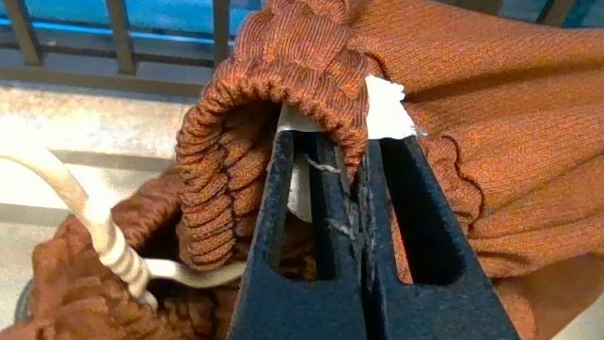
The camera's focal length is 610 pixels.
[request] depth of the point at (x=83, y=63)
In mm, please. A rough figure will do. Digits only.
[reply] 810
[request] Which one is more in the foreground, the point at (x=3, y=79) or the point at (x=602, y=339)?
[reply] point at (x=3, y=79)
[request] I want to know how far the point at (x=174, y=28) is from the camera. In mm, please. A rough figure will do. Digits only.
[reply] 782
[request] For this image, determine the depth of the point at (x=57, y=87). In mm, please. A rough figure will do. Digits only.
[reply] 832
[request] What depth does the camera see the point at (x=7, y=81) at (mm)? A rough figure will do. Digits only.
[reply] 835
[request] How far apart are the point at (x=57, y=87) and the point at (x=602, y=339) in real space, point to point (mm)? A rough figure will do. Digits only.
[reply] 972
